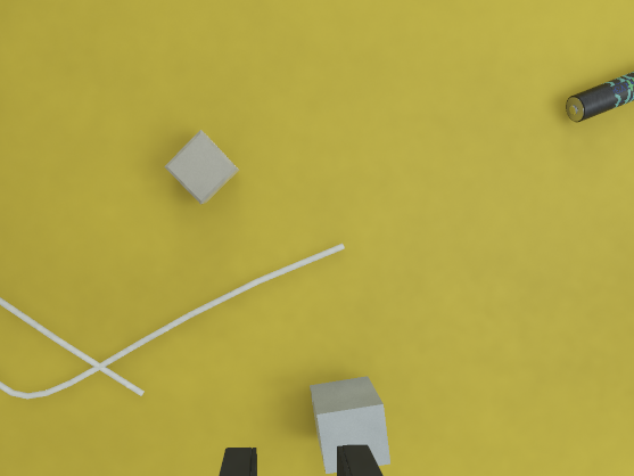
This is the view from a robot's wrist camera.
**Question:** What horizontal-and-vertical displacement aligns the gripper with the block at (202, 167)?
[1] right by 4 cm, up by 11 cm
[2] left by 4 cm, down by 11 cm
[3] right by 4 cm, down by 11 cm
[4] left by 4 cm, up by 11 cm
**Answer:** [4] left by 4 cm, up by 11 cm

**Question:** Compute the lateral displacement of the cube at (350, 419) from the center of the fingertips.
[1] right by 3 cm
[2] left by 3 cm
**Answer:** [1] right by 3 cm

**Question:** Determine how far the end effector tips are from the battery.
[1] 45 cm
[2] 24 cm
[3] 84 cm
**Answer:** [2] 24 cm

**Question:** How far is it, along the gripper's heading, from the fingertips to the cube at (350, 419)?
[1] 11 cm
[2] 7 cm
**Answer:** [2] 7 cm

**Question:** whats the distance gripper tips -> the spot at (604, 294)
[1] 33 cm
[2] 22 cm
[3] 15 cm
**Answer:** [2] 22 cm

